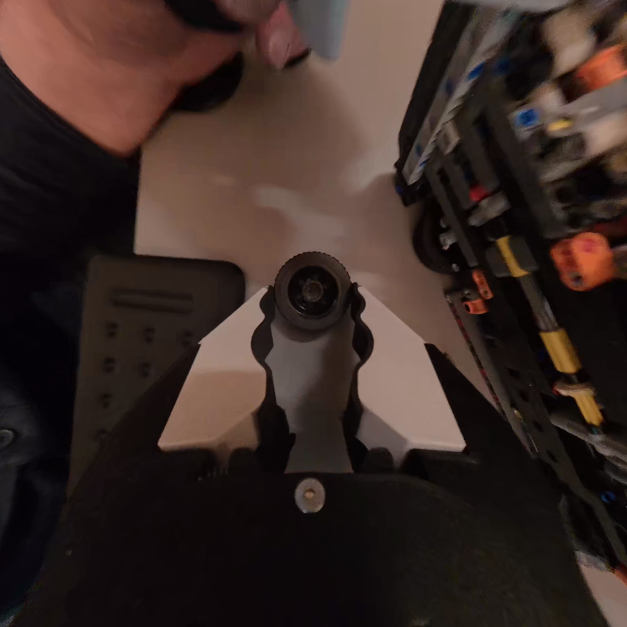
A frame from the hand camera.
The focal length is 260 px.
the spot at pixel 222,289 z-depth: 157 mm
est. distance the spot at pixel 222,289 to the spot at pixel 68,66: 131 mm
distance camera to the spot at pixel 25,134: 150 mm
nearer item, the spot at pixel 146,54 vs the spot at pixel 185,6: the spot at pixel 185,6
